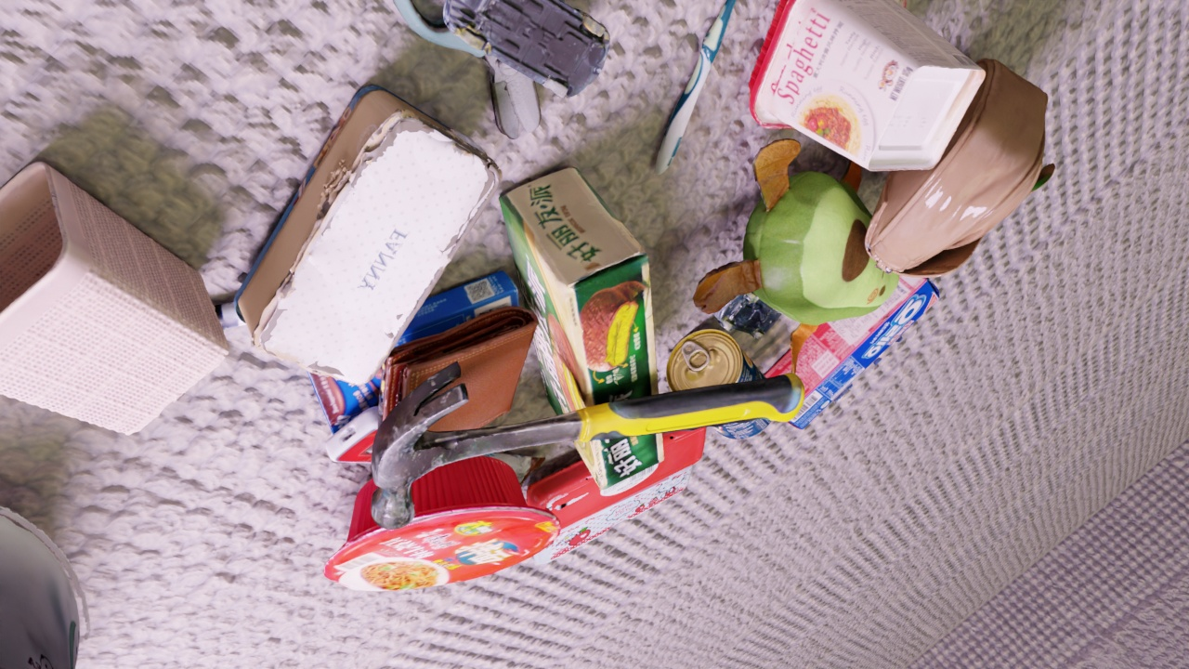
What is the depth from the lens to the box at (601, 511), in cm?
88.9
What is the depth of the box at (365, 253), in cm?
51.4
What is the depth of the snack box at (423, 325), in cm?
63.1
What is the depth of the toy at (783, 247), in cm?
73.6
